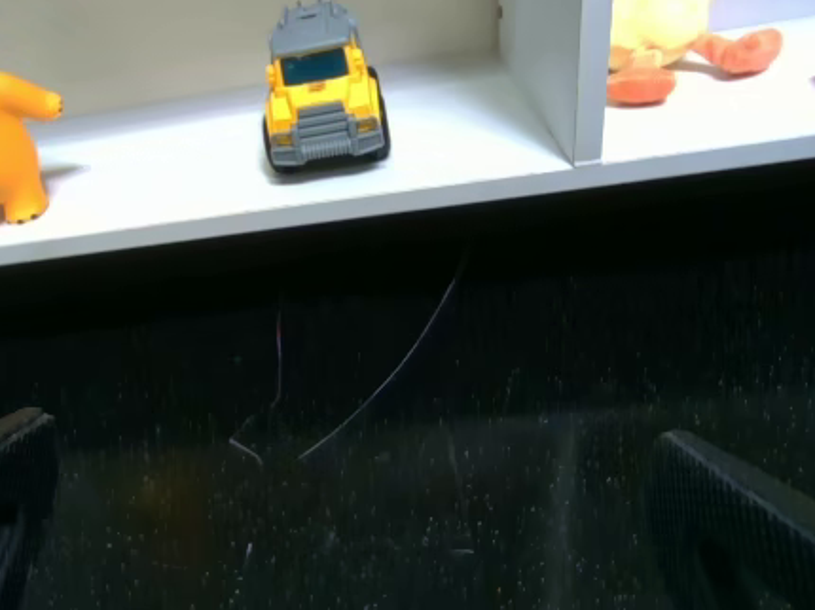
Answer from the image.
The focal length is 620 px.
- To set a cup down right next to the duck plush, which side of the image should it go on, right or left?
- right
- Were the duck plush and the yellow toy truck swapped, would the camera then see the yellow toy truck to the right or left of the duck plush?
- right
